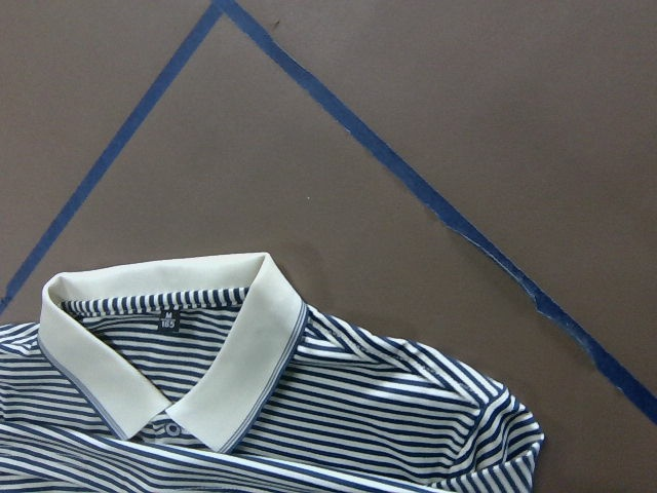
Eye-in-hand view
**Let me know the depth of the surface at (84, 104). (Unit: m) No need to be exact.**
0.32 m.

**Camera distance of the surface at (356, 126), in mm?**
272 mm.

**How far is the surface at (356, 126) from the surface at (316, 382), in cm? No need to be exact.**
15 cm.

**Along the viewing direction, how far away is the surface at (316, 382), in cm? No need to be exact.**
27 cm.

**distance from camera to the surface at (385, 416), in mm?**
259 mm.

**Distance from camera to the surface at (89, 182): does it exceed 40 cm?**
No.

